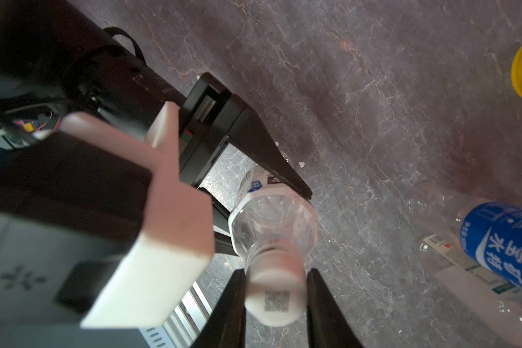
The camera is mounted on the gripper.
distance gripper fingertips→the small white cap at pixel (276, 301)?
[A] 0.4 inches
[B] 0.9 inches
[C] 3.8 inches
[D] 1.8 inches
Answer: A
